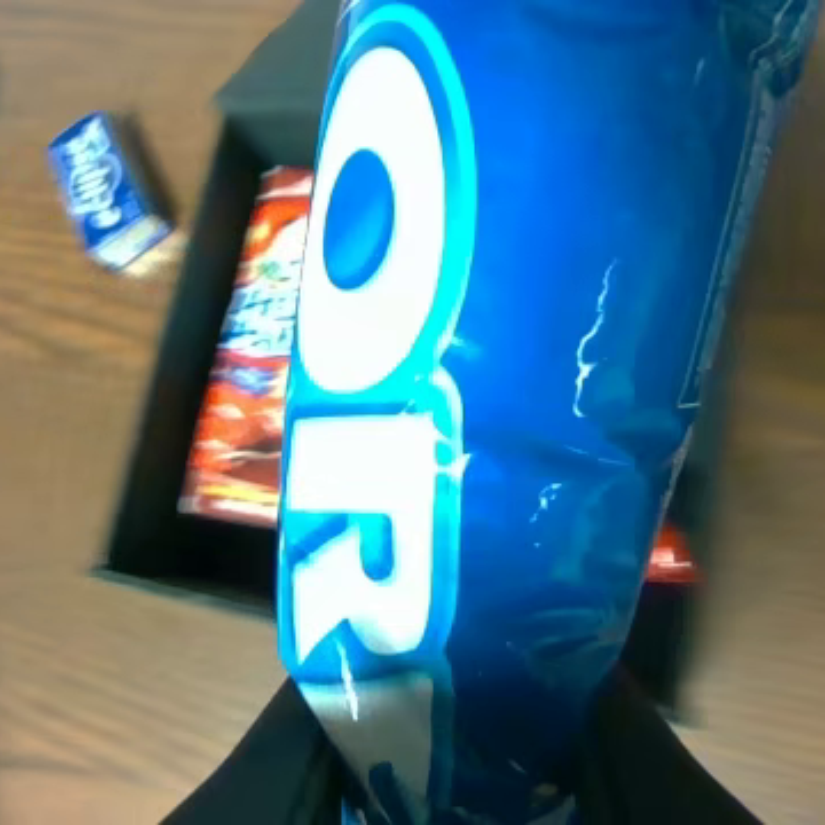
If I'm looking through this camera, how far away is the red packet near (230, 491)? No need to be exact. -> I'd say 271 mm.
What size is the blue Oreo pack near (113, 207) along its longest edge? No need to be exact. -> Approximately 88 mm.
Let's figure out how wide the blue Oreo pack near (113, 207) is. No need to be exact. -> Roughly 40 mm.
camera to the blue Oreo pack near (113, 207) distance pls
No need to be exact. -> Its depth is about 361 mm.
